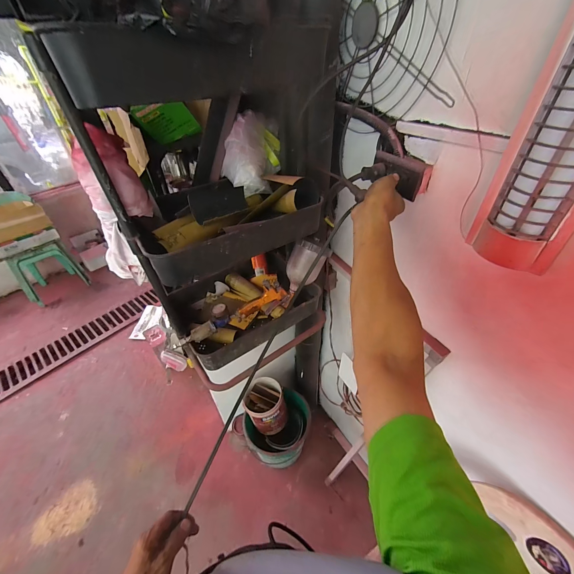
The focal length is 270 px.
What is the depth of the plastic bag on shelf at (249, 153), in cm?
67.2
